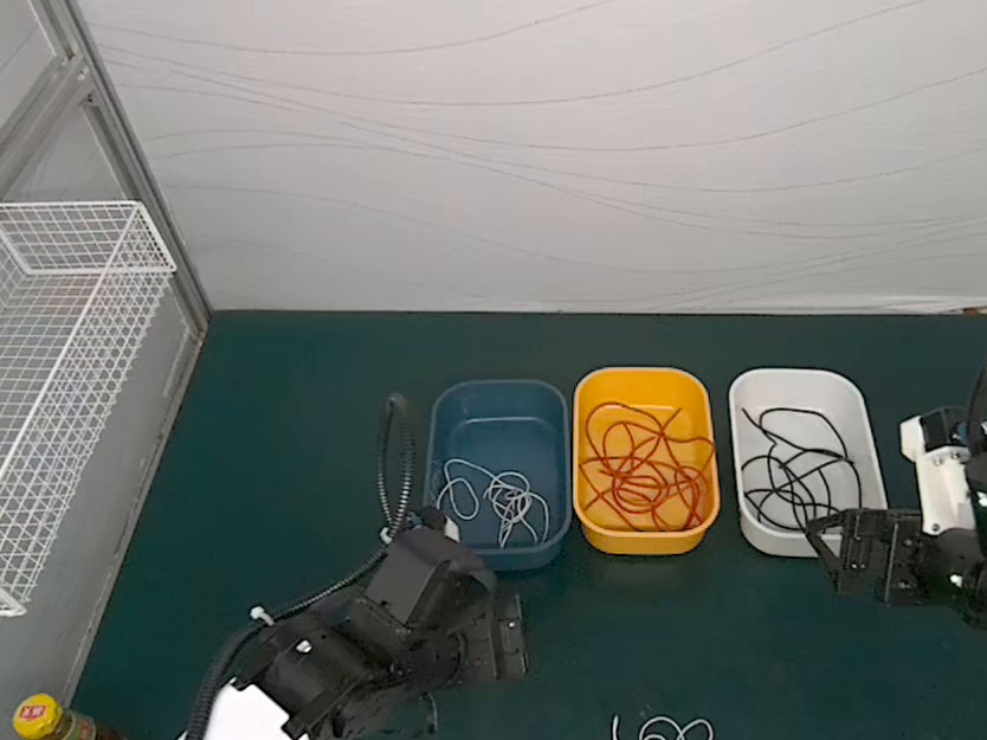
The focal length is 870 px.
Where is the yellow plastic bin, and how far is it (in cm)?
(647, 442), 108.3 cm
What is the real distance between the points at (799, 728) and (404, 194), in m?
0.771
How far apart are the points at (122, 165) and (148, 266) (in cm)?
34.2
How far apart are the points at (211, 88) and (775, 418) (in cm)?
78.2
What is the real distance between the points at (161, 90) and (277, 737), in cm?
79.9
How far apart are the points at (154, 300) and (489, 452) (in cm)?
42.7
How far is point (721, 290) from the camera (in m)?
1.229
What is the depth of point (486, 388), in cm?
106.8
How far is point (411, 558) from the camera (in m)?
0.589
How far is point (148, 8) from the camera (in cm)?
91.6
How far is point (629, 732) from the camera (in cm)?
85.7
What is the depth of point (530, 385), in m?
1.076
